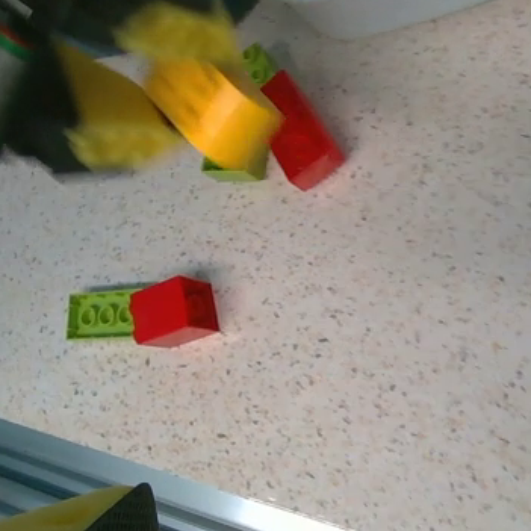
Operator: Which direction in the camera image, left or right, would you advise sending the gripper so it ends up farther from the long green brick located at [100, 315]?
1) right
2) left
Robot: 1
Operator: Would you disagree or agree that, from the camera's view, the long green brick located at [100, 315] is not on the gripper's left?
1) agree
2) disagree
Robot: 2
Operator: Relative to the gripper in the camera image, which side does the red cube located at [174, 310] leave unoccupied, left or right?
1) right
2) left
Robot: 1
Operator: Should someone behind the camera, looking the same way, grab the red cube located at [174, 310] with their right or left hand to avoid reaching across their body?
1) left
2) right
Robot: 1
